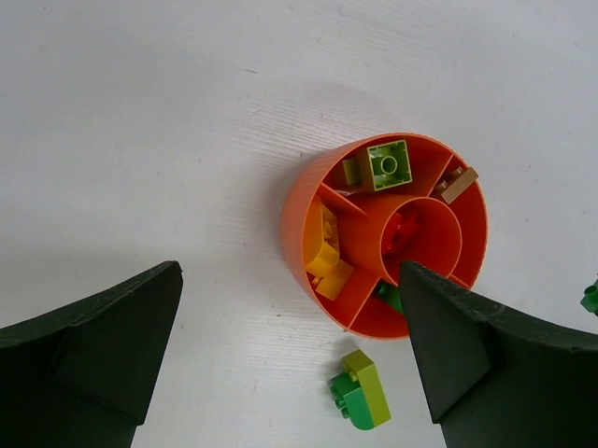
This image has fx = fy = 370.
1. need width of the green lego located at (349, 399)
Around 1.1in across.
2. Tell me how far into the scene the green lego located at (349, 399) sits, measured from the camera.
Depth: 13.2in.
